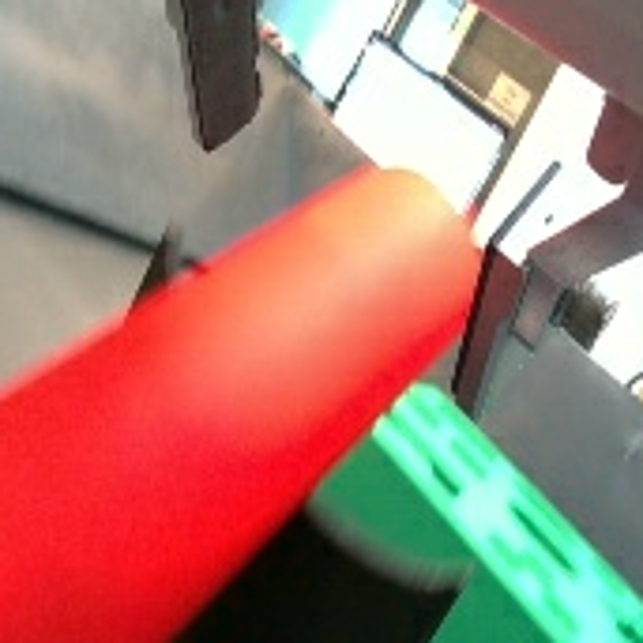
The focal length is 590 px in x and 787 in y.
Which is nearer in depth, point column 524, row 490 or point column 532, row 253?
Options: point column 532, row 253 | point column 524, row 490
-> point column 532, row 253
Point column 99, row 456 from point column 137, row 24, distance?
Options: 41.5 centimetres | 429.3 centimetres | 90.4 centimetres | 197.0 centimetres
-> 41.5 centimetres
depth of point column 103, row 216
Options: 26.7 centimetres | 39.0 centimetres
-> 39.0 centimetres
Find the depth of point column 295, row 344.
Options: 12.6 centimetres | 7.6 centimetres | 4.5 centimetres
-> 12.6 centimetres
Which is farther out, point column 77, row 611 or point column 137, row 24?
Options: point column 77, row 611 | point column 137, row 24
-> point column 137, row 24
